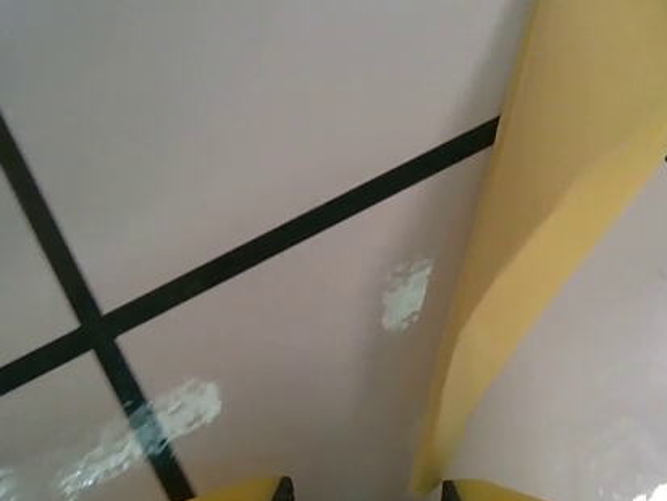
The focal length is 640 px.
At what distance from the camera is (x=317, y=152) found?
0.106 m

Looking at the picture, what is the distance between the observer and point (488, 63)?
0.364ft

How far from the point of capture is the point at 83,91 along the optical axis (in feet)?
0.346

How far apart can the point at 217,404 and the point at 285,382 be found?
1.1 cm

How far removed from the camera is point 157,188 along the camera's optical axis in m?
0.104

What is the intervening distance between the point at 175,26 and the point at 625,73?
7.5cm

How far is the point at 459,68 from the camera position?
0.362 feet

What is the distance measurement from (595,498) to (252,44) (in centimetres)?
9.4

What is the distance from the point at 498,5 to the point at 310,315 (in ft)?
0.208

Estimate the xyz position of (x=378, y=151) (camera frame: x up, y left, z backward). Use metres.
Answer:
(0.016, -0.008, -0.107)

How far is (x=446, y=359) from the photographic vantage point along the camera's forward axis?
0.103 meters

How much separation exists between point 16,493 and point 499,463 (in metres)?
0.074

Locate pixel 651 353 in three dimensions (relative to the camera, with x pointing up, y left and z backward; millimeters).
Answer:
(-17, -54, -105)

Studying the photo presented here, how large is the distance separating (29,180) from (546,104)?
0.275ft

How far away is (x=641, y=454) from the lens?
10.2 centimetres

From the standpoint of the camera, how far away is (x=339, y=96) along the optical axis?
0.108 m

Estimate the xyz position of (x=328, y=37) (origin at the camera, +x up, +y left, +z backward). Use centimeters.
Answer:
(3.6, 0.1, -11.0)

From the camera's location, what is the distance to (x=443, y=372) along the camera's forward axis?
4.03 inches
